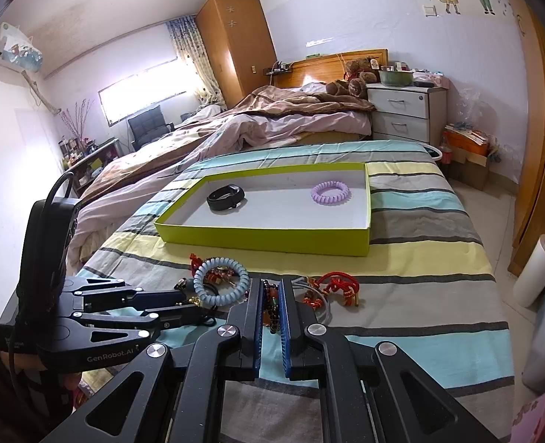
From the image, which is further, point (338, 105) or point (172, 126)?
point (172, 126)

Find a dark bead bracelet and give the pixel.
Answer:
(272, 306)

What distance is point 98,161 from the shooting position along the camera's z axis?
6.817 ft

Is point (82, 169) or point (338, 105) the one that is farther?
point (82, 169)

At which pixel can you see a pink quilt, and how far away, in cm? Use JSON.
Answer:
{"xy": [233, 135], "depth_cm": 88.6}

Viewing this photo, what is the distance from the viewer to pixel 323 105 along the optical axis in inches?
46.53

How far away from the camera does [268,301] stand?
0.123 meters

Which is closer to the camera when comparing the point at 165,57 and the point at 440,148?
the point at 440,148

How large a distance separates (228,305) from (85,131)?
3.182 m

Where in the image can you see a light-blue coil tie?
[221,282]

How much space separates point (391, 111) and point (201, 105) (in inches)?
97.08

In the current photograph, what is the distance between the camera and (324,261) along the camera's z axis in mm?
215

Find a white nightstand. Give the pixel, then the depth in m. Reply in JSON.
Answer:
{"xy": [406, 109], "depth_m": 0.978}

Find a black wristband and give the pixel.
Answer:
(225, 197)

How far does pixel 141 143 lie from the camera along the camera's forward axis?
229.5cm

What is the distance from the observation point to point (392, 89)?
973mm

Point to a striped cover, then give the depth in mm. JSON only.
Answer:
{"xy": [419, 261], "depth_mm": 181}

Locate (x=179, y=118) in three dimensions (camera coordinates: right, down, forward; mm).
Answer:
(-1235, -1402, 2669)

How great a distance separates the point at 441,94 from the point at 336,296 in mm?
1471

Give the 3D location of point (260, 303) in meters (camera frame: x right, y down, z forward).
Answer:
(-0.005, 0.036, 0.097)

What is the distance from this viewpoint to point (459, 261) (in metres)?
0.163

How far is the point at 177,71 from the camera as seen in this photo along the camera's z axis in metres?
2.384

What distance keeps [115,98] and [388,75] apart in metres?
2.985
